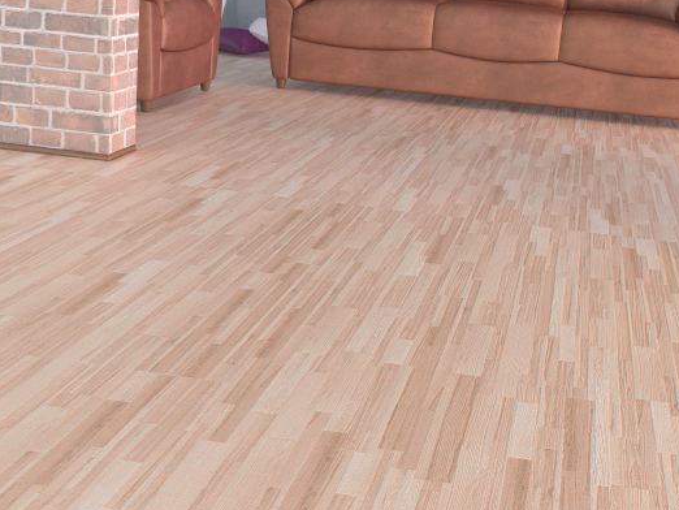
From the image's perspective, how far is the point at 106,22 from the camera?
333cm

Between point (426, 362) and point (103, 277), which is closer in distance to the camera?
point (426, 362)

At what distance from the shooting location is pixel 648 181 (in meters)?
3.72

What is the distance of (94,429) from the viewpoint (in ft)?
5.41

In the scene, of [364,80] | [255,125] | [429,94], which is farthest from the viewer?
[429,94]

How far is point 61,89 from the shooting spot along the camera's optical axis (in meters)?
3.41

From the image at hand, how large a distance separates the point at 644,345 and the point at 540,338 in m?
0.20

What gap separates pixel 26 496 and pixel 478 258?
4.67 feet

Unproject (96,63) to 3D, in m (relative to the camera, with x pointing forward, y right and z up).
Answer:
(3.36, -0.70, 0.56)

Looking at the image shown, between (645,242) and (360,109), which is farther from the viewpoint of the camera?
(360,109)

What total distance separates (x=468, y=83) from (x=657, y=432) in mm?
3450

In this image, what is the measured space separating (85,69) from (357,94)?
2.08m

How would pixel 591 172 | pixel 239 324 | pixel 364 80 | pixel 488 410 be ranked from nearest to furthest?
pixel 488 410
pixel 239 324
pixel 591 172
pixel 364 80

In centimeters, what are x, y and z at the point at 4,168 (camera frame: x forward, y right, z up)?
(324, -92, 24)

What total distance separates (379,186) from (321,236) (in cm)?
63

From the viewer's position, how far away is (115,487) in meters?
1.49

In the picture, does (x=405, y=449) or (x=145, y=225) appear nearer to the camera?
(x=405, y=449)

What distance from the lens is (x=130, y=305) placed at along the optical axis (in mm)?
2179

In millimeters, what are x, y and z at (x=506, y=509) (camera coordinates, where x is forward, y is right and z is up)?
(1487, 215, -326)

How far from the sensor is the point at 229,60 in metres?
6.22

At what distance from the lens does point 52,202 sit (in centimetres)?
290

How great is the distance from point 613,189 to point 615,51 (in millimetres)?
1494

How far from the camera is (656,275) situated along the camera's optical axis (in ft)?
8.60
